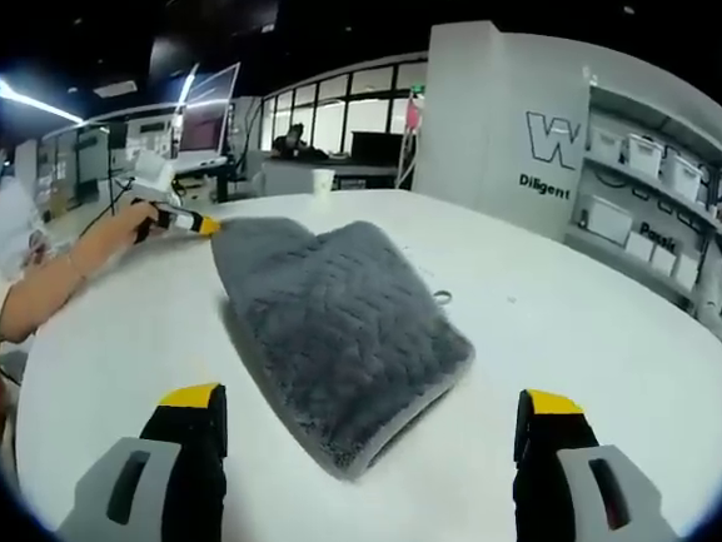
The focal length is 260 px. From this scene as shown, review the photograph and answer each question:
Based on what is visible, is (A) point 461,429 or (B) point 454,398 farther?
(B) point 454,398

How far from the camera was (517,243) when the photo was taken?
0.614 meters

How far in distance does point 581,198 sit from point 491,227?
1777mm

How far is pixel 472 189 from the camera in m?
2.434

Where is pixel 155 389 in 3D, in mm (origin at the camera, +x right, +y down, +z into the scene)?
(-163, 94, 147)

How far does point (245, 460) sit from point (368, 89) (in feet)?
14.958

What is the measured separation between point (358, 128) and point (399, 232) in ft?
13.253

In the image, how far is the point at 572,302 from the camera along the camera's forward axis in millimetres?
345

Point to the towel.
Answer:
(338, 322)

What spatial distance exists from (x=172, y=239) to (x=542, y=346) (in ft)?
2.012

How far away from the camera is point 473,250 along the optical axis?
50.9 centimetres

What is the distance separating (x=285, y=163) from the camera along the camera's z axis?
8.245 feet

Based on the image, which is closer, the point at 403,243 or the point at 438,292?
the point at 438,292

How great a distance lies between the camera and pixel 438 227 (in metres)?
0.650

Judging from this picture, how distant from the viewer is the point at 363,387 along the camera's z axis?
14.8cm

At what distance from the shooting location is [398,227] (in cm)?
60.2

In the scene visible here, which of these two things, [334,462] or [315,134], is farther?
[315,134]

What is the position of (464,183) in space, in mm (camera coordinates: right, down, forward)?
(1062, -898, 2467)
